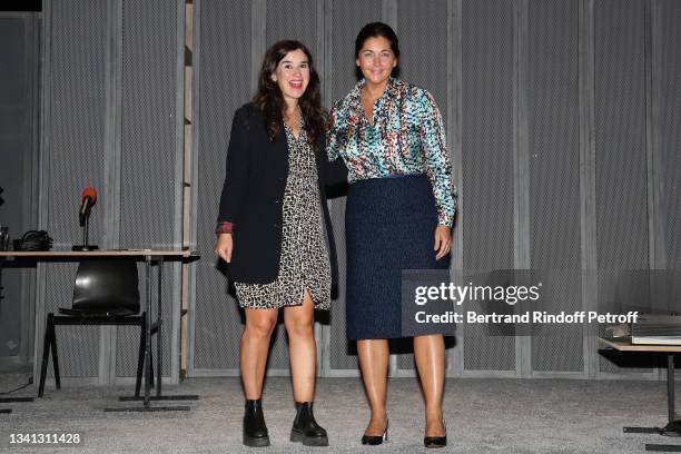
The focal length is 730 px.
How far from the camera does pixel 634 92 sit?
198 inches

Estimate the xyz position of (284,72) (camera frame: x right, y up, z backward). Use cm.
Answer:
(-22, 61, -287)

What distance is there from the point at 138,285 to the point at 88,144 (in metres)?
0.97

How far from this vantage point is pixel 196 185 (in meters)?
5.01

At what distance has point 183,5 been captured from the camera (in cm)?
475

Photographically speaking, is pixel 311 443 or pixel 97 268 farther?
pixel 97 268

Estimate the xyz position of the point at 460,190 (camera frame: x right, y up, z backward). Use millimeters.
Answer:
(829, 250, -5043)

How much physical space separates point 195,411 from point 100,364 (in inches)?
47.8

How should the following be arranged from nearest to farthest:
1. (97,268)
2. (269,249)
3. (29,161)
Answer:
(269,249), (97,268), (29,161)

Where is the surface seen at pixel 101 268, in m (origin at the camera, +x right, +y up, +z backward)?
(-1.48, -0.26, -4.51)

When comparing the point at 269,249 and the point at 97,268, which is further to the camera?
the point at 97,268

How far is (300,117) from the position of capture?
3002 mm

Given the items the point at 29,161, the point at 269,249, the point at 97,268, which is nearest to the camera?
the point at 269,249

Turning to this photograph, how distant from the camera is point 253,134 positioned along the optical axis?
9.32ft

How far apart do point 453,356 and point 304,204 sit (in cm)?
245

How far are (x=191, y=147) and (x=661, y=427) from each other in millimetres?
3372

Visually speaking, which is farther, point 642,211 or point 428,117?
point 642,211

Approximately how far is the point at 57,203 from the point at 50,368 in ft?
3.46

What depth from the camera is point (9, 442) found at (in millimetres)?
2932

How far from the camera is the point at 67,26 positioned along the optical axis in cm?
475

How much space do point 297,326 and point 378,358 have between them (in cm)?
35

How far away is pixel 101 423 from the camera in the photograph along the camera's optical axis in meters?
3.40

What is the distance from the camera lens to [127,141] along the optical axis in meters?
4.73
